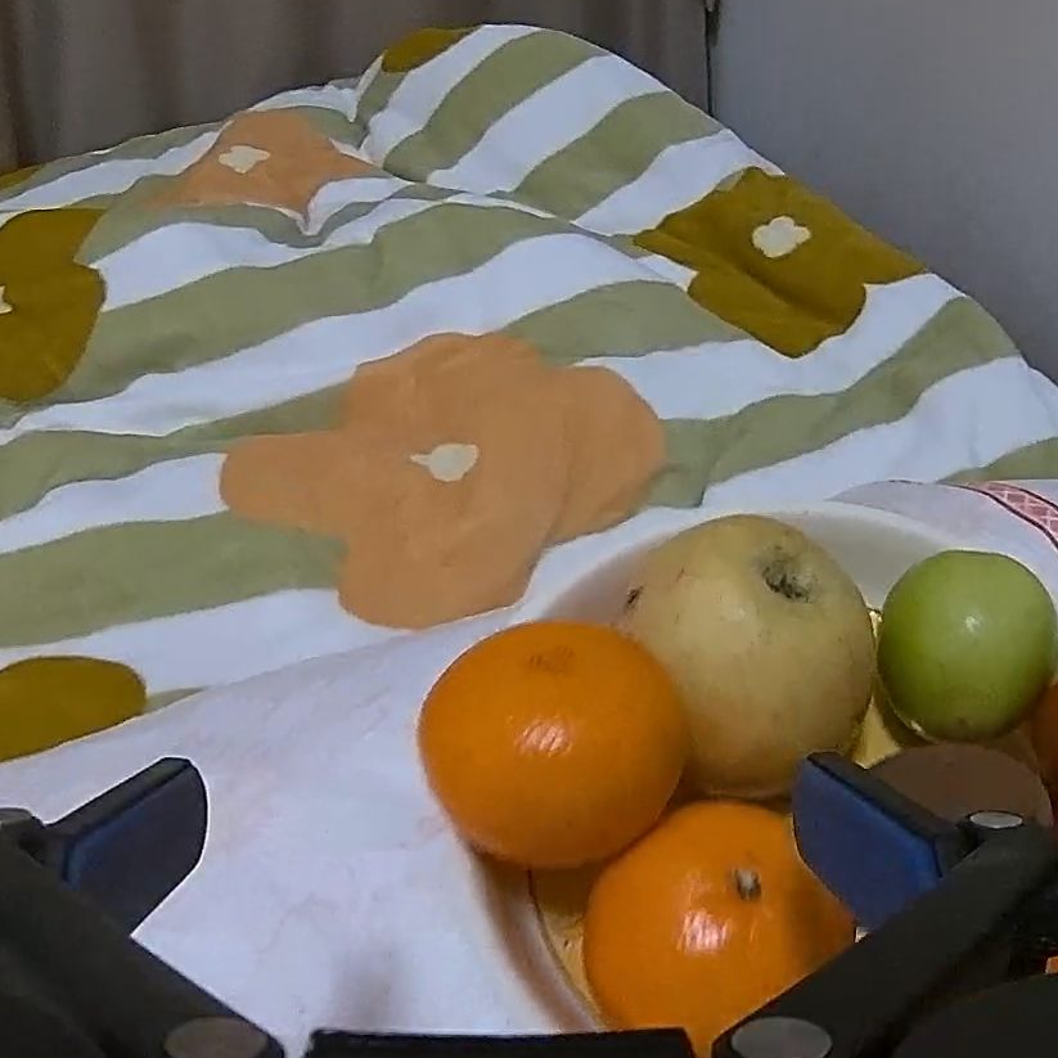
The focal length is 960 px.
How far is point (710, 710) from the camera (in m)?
0.218
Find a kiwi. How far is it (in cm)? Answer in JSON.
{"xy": [977, 783], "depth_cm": 18.5}
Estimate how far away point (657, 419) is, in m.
0.626
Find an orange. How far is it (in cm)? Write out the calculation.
Position in the image: (552, 744)
Edge pixels: (430, 787), (681, 703)
Size in the image = sqrt((681 - 430)^2 + (787 - 703)^2) = 265 px
True size ≈ 5.8 cm
Depth = focal length * true size / size in the image = 960 * 5.8 / 265 = 21.0 cm
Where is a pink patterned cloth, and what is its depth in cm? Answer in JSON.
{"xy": [309, 814], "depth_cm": 25.6}
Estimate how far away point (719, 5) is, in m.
1.150
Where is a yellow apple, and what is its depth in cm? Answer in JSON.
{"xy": [753, 653], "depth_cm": 21.6}
